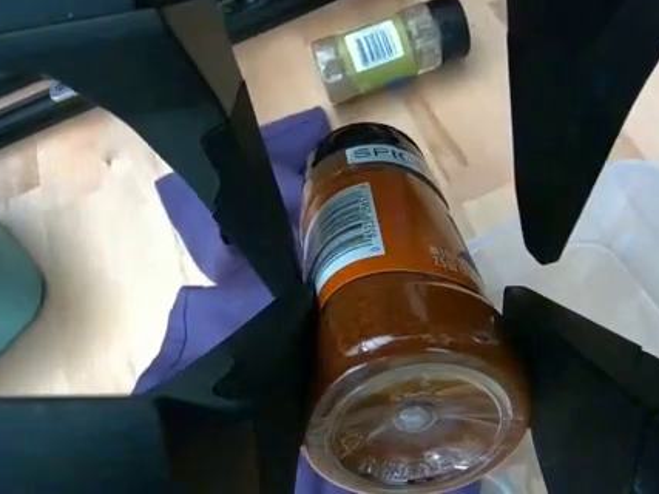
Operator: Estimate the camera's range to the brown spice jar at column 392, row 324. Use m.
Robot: Approx. 0.079 meters
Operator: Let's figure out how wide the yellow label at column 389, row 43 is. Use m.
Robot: Approx. 0.044 meters
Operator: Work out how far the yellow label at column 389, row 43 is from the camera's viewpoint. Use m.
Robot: Approx. 0.318 meters
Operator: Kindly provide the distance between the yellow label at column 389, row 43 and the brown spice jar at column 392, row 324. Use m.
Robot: Approx. 0.273 meters
